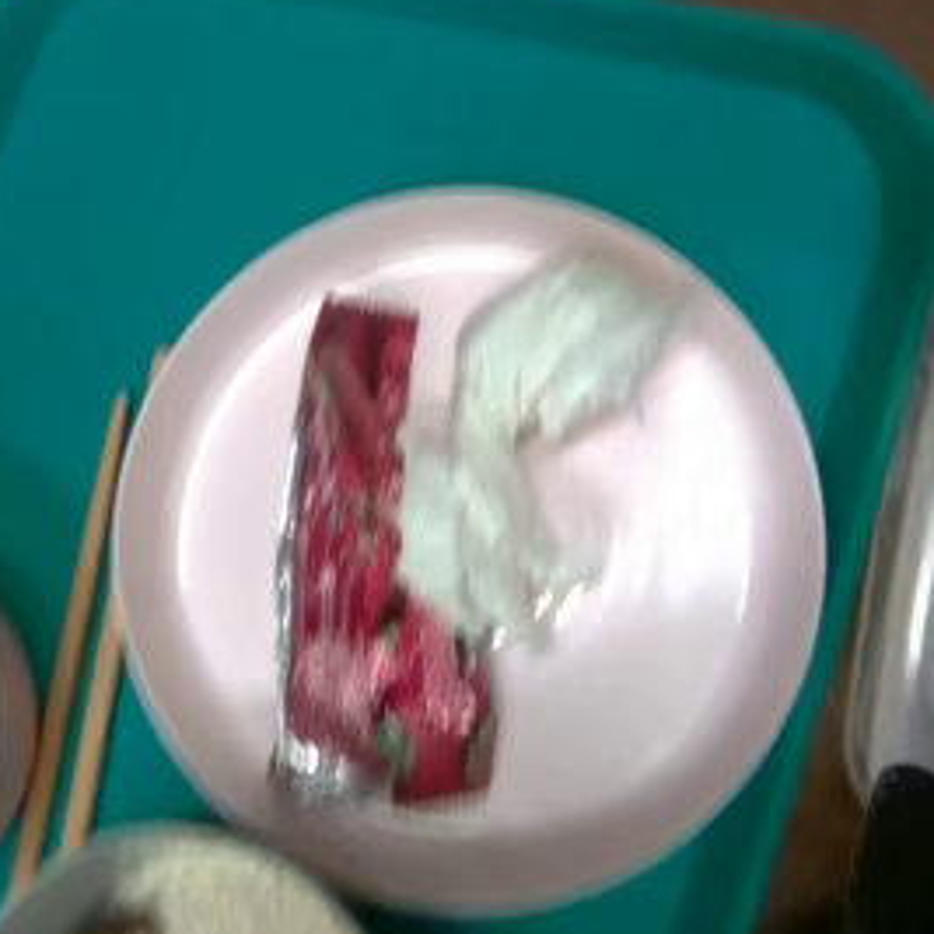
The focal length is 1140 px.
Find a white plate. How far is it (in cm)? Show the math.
Position in the image: (645, 711)
Endpoints: (470, 190), (470, 911)
Size in pixels = 911 - 190 = 721 px
Real size ≈ 18.7 cm
Distance from the camera = focal length × real size / size in pixels = 1140 × 18.7 / 721 = 29.6 cm
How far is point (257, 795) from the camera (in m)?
0.301
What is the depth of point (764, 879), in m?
0.267
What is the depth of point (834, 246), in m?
0.303
